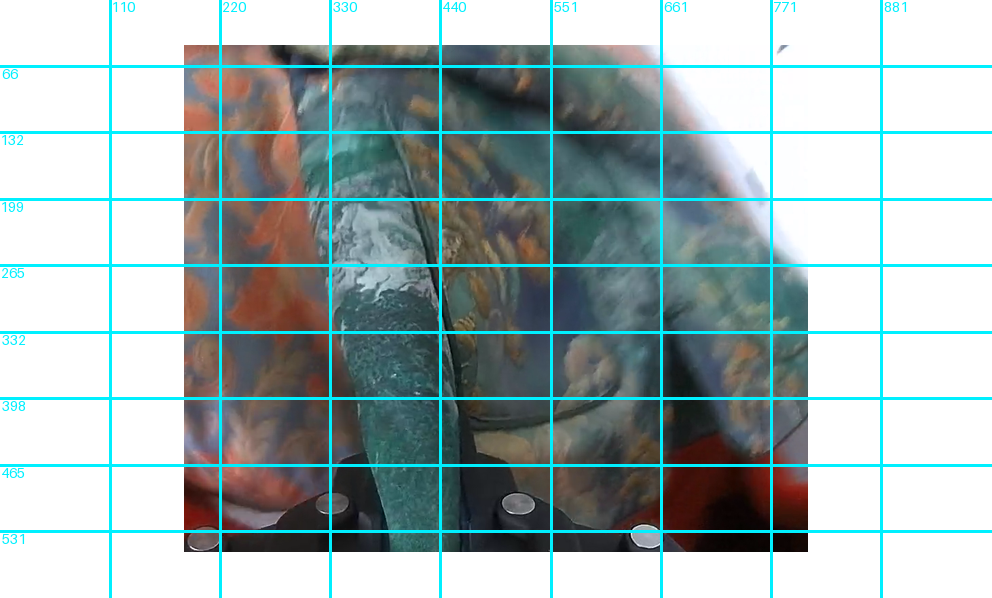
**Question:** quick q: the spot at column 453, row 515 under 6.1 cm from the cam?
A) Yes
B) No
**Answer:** B)

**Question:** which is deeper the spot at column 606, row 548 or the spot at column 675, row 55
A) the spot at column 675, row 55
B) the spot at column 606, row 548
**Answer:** A)

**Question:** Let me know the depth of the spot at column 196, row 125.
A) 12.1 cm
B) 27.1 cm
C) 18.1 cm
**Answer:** C)

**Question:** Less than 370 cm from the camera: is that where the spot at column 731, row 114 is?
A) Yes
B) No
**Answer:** A)

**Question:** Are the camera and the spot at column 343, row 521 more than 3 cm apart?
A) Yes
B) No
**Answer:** A)

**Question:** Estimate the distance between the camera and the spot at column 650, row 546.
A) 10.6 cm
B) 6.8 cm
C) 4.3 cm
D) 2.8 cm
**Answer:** B)

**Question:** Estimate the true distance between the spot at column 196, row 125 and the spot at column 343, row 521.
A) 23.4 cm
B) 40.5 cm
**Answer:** A)

